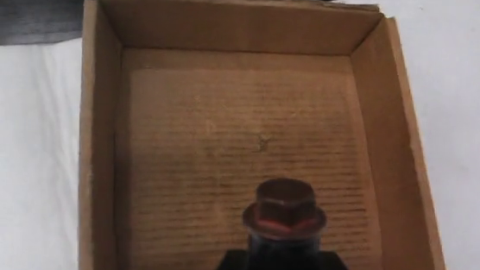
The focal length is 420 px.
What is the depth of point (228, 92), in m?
0.234
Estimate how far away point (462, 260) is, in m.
0.242
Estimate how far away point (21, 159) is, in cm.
20.5
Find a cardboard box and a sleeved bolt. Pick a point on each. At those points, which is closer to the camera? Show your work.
Cardboard box: pixel (102, 151), depth ~ 19.2 cm
Sleeved bolt: pixel (284, 210), depth ~ 9.7 cm
Comparison: 9.7 < 19.2
Answer: sleeved bolt
